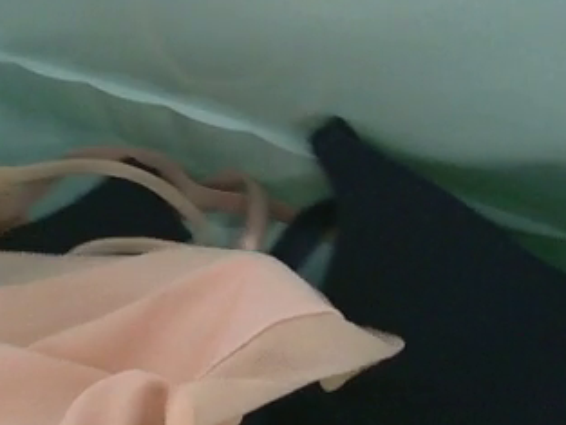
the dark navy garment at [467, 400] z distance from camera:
159 mm
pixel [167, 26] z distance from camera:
180 mm
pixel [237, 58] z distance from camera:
181 mm
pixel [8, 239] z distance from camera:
230 mm
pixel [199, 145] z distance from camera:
240 mm
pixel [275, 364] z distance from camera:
131 mm
